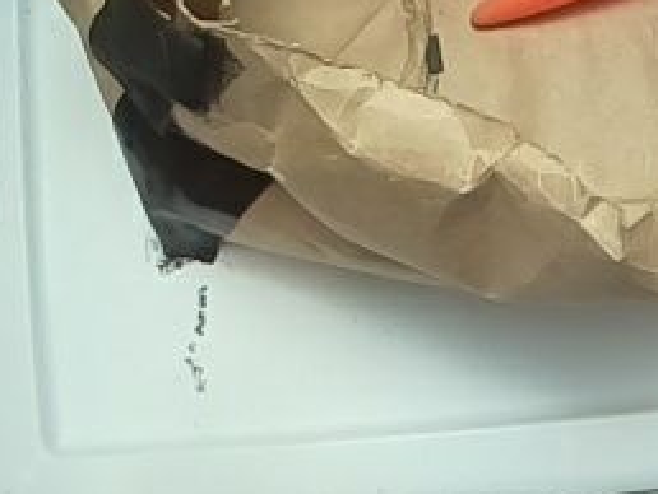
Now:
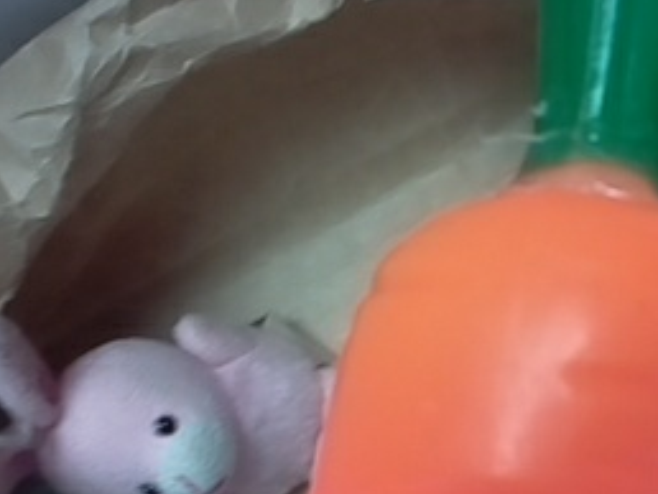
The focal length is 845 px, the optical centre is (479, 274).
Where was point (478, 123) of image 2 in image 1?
out of view
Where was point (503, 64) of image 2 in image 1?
out of view
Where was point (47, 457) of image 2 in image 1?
out of view
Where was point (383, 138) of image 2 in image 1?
out of view
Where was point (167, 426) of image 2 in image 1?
out of view
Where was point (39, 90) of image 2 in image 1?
out of view
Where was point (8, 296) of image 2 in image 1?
out of view
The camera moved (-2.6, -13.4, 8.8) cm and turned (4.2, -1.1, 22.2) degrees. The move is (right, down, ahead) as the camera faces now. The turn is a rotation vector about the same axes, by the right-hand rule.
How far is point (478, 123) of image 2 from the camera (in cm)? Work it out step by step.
Same point in image 1: out of view, so can't triangulate
Estimated depth ≈ 22.5 cm
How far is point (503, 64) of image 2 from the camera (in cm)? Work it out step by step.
Same point in image 1: out of view, so can't triangulate
Estimated depth ≈ 22.2 cm
